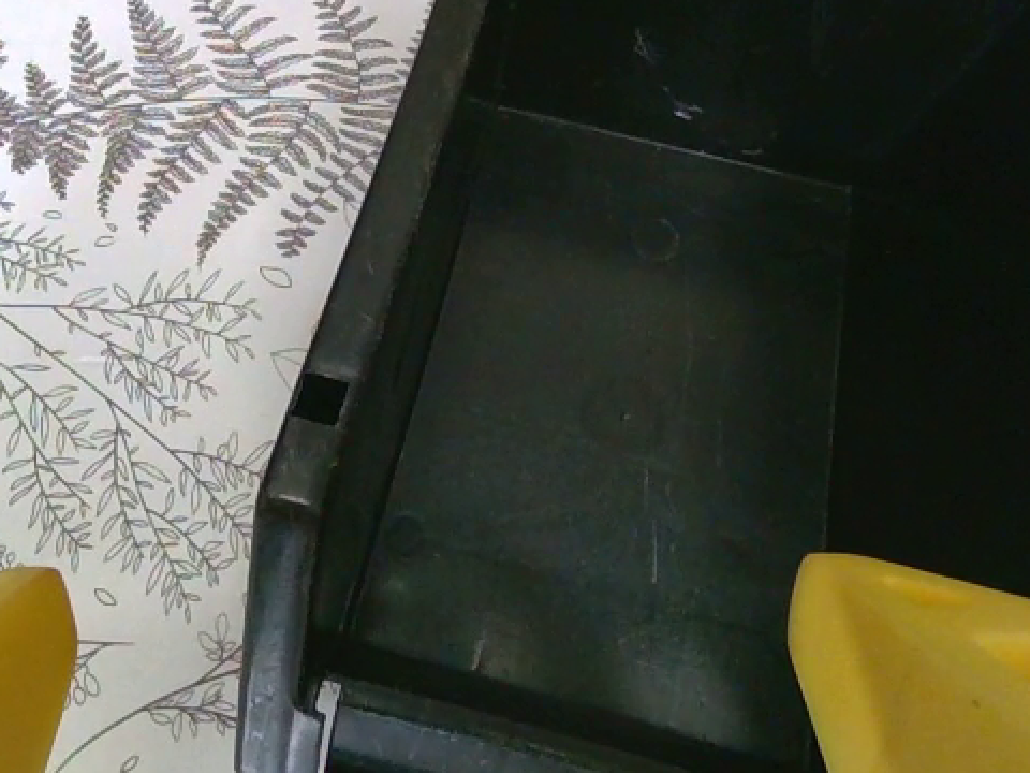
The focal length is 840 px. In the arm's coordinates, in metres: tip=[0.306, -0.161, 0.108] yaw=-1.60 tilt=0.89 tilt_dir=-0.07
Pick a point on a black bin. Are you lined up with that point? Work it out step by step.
Black bin: pixel (363, 340)
Where the gripper would land if lowered straight down: (405, 641)
Gap right in the picture ≈ -0.008 m
Gap up in the picture ≈ 0.039 m
Picture right, in the arm's axes = (cos(yaw), sin(yaw)) = (cos(-1.60), sin(-1.60)) = (-0.029, -1.000)
Picture up, in the arm's axes = (-sin(yaw), cos(yaw)) = (1.000, -0.029)
Move = gap right × picture right + gap up × picture up = -0.008 × (-0.029, -1.000) + 0.039 × (1.000, -0.029) = (0.039, 0.007) m
Target = tip + move = (0.306, -0.161) + (0.039, 0.007) = (0.345, -0.154) m
Distance to move = √(0.039² + 0.007²) = 0.040 m
Lined up (within 0.02 m)? 0.040 ≥ 0.02, so no
